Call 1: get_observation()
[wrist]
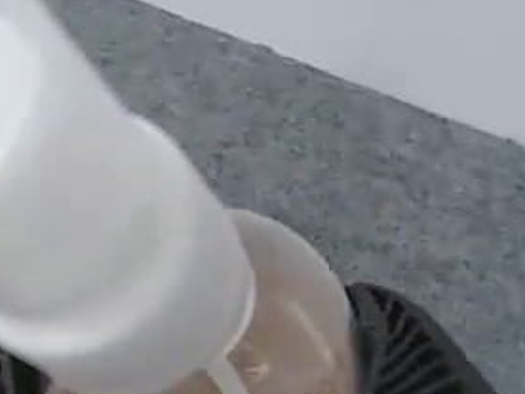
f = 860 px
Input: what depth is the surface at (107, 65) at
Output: around 424 mm
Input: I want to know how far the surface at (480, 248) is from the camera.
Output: around 366 mm
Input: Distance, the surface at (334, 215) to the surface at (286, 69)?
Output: around 98 mm
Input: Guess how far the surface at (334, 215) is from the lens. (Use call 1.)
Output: around 370 mm
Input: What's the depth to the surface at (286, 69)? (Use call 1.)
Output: around 433 mm
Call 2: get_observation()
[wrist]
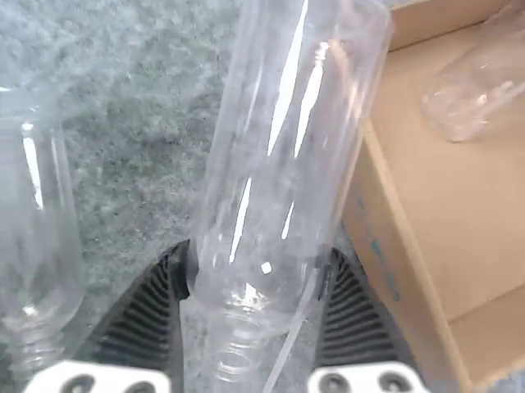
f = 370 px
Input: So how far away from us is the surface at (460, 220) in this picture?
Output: around 220 mm
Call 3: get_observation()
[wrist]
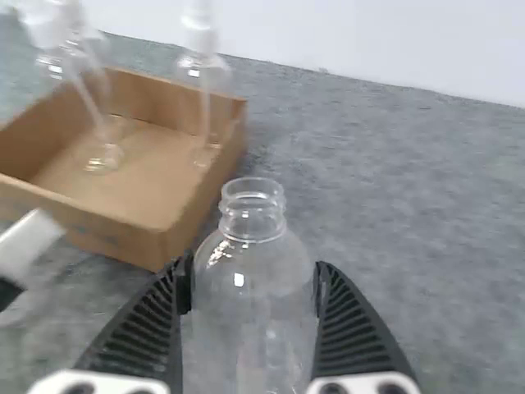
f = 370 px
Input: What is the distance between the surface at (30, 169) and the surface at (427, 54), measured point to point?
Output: around 493 mm
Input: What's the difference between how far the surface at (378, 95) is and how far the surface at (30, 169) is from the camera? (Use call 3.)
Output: around 136 mm
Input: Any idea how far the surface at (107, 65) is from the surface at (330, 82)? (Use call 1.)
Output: around 112 mm
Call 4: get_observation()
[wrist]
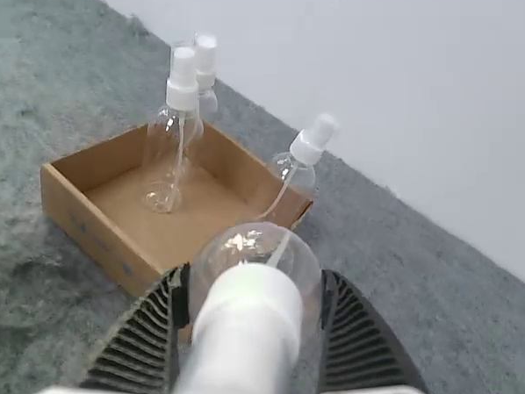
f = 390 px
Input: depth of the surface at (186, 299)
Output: around 120 mm
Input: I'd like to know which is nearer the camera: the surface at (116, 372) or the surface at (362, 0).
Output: the surface at (116, 372)
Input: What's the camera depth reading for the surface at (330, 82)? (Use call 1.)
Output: around 429 mm
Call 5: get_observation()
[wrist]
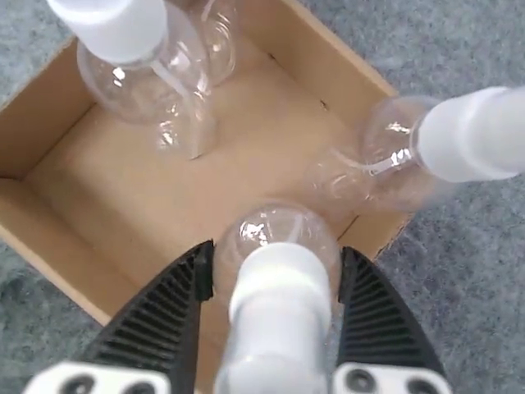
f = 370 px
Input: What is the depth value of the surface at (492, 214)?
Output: around 280 mm
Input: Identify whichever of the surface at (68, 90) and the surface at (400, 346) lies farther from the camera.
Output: the surface at (68, 90)
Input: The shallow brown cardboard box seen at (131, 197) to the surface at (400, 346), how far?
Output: around 211 mm
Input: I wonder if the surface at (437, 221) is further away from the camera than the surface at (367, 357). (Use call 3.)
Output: yes
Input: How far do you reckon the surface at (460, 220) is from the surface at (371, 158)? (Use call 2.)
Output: around 109 mm
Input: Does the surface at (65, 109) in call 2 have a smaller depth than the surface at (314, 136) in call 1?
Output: yes
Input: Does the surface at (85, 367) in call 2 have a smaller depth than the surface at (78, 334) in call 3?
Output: yes
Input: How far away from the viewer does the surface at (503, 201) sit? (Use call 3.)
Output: around 402 mm
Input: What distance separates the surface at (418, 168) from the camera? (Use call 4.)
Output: around 506 mm
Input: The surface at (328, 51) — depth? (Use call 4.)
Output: around 495 mm
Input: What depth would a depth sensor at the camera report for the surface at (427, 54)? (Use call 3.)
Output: around 491 mm
